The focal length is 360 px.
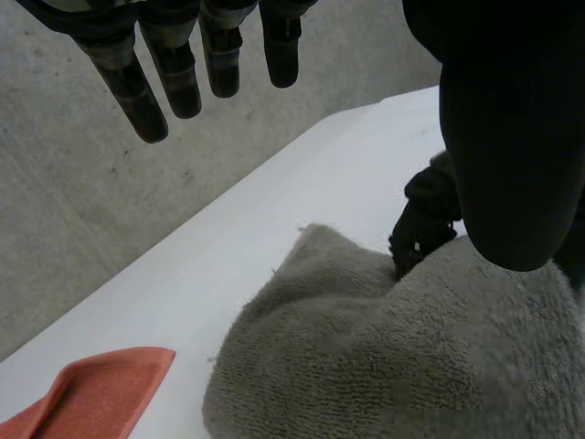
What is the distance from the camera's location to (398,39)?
118.0cm

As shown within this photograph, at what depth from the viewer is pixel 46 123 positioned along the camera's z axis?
21.78 inches

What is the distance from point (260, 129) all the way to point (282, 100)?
0.345 ft

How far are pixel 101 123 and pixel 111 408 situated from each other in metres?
0.471

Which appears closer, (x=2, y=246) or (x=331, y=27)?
(x=2, y=246)

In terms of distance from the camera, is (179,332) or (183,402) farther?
(179,332)

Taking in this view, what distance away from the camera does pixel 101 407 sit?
321 mm

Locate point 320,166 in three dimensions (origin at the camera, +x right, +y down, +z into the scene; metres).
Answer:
(0.047, -0.097, 0.628)

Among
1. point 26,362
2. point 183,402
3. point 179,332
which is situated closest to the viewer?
point 183,402

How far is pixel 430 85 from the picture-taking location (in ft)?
4.393

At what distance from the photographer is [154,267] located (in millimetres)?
575

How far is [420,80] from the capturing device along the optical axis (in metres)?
1.287

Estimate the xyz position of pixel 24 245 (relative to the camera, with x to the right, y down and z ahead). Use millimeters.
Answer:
(-411, 35, 542)

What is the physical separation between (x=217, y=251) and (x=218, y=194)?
271mm

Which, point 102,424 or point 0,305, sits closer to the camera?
point 102,424

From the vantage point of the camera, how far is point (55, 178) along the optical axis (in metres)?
0.565

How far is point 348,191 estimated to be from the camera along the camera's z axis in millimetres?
492

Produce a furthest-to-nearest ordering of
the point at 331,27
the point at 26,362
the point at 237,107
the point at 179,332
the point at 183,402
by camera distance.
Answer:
the point at 331,27, the point at 237,107, the point at 26,362, the point at 179,332, the point at 183,402

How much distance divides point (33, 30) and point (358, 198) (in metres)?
0.547

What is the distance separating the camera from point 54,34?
0.555m

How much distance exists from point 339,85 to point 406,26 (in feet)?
1.412

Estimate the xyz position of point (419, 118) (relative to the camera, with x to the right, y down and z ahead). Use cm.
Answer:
(21.7, -18.0, 61.8)

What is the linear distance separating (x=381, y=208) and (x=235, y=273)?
190 mm
